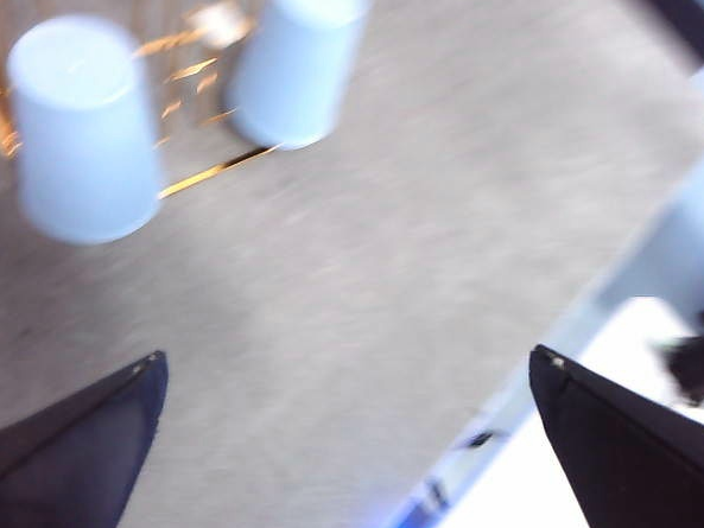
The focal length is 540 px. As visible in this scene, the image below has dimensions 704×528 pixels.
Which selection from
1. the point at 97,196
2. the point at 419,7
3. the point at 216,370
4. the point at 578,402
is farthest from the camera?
the point at 419,7

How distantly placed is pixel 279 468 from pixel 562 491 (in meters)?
0.23

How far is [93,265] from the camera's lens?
38.4 centimetres

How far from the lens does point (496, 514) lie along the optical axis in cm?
41.2

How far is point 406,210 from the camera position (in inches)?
19.80

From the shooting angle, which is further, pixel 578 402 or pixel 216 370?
pixel 216 370

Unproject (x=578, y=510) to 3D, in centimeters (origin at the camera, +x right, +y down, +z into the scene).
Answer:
(17.9, 19.6, 43.3)

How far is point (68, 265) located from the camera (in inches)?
14.89

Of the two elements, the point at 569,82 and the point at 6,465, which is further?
the point at 569,82

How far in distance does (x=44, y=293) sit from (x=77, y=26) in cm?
18.1

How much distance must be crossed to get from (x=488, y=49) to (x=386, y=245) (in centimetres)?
32.2

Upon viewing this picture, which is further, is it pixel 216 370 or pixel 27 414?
pixel 216 370

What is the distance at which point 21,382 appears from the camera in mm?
340

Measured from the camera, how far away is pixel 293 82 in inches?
14.94

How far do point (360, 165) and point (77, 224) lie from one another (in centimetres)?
25.6

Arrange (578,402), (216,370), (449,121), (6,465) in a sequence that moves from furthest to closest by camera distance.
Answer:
(449,121)
(216,370)
(578,402)
(6,465)

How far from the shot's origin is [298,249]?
44.6 centimetres

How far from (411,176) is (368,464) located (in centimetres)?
26.8

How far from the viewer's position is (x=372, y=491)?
38.7cm

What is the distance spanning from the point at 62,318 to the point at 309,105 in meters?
0.23

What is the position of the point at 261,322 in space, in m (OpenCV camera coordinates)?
(-0.069, 0.044, 0.410)

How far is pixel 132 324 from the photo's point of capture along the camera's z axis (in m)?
0.38

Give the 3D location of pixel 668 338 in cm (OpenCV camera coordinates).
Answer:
(32.2, 7.6, 55.3)
